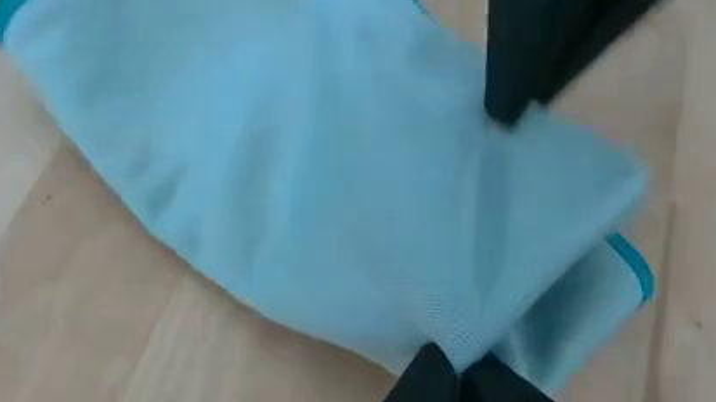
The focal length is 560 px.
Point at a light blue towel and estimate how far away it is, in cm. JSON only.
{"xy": [262, 94], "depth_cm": 16.1}
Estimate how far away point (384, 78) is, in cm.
15.7
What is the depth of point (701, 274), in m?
0.186
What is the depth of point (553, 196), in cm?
14.5
